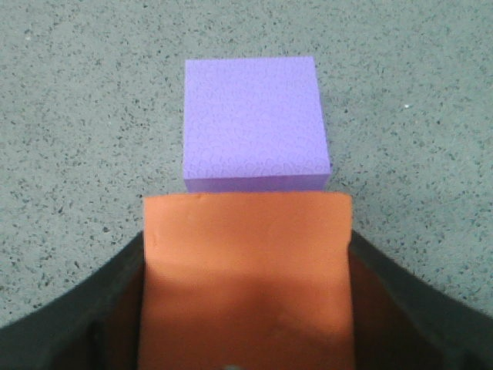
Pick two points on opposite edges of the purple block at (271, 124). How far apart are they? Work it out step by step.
Real span ≈ 5.9 cm
Opposite edges: (184, 126), (323, 123)
Apparent span = √((323 - 184)² + (126 - 123)²) = 139 px
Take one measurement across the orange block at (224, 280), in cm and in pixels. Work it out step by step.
Real span ≈ 5.4 cm
Opposite edges: (145, 280), (349, 280)
Apparent span = 349 - 145 = 204 px
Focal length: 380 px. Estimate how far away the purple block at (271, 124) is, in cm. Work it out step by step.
Distance = focal length · real span / apparent span = 380 · 5.9 / 139 = 16.1 cm
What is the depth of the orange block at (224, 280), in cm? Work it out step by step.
Distance = focal length · real span / apparent span = 380 · 5.4 / 204 = 10.1 cm
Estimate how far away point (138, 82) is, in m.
0.24
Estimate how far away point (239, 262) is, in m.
0.10
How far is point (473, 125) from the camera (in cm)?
23.2
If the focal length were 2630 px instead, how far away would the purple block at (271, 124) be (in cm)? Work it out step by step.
Distance = focal length · real span / apparent span = 2630 · 5.9 / 139 = 111.6 cm
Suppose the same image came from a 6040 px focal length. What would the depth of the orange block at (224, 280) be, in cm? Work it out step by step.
Distance = focal length · real span / apparent span = 6040 · 5.4 / 204 = 159.9 cm
